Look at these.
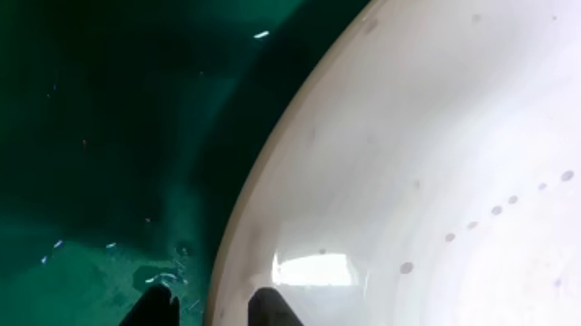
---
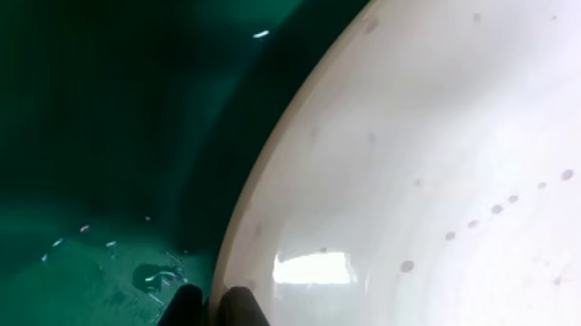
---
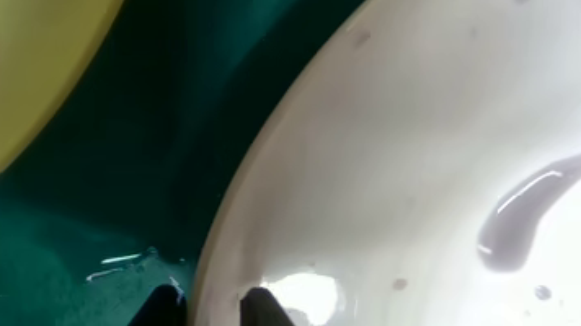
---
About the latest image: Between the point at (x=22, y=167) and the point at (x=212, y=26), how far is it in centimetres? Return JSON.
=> {"result_cm": 4.4}
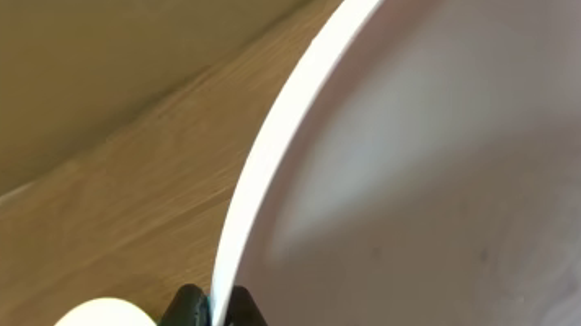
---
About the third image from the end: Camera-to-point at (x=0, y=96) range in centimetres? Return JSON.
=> {"result_cm": 8.7}
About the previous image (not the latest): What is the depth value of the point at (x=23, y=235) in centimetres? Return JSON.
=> {"result_cm": 9.9}
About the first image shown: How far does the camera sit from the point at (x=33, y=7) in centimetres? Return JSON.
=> {"result_cm": 8.3}
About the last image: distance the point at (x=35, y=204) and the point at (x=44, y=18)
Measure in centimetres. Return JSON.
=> {"result_cm": 27.6}
